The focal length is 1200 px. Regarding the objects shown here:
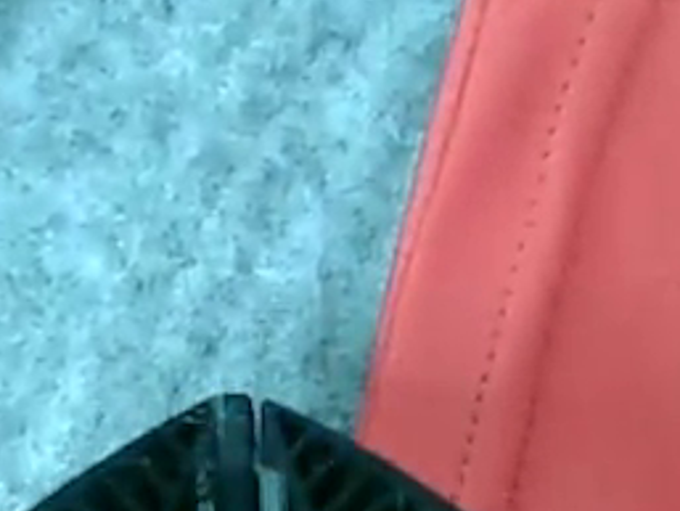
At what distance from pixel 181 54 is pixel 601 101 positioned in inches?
1.86

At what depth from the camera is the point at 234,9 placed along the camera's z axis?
0.440 ft

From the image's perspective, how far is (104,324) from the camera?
13.8cm

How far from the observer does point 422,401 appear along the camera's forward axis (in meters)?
0.137

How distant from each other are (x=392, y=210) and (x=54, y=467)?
0.049m

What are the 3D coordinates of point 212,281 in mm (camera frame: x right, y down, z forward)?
(-15, 3, 137)

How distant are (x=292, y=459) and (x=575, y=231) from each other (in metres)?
0.043

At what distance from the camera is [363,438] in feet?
0.449

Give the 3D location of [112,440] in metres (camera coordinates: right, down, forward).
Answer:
(-0.026, 0.021, 0.139)

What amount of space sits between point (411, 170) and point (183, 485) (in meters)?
0.045

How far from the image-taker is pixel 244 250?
0.137 meters

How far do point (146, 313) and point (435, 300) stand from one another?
33 mm

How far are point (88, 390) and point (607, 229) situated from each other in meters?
0.062

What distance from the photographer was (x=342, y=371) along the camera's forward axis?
0.455 feet

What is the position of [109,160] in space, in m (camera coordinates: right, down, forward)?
(-0.026, -0.011, 0.136)

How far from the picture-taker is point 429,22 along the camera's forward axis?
13.5cm

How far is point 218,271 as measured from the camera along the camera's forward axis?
0.137 meters

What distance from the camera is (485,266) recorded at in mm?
136
